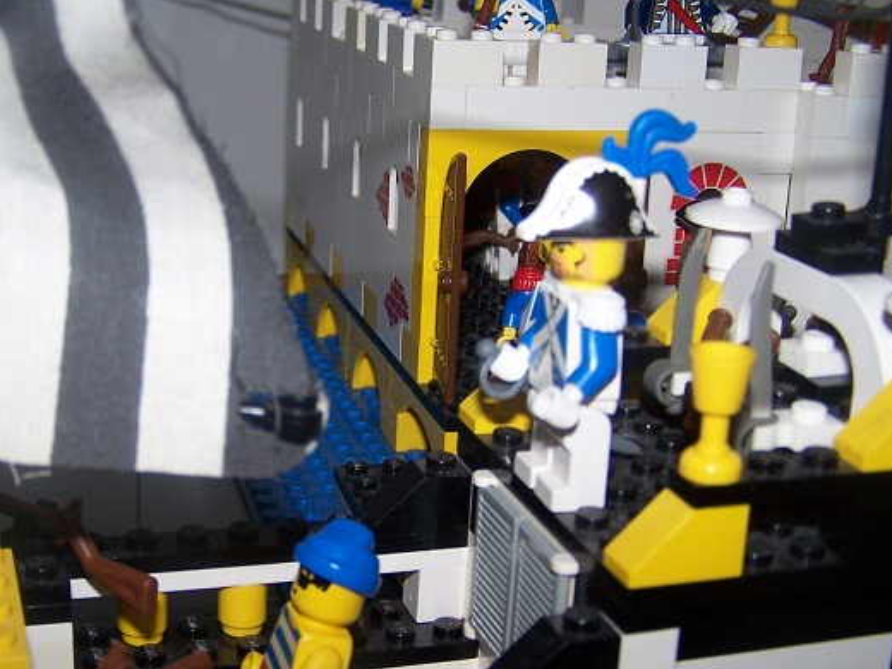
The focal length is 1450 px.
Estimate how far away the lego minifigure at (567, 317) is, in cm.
20.3
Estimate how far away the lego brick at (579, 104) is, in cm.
32.8
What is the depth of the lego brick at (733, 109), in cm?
33.7
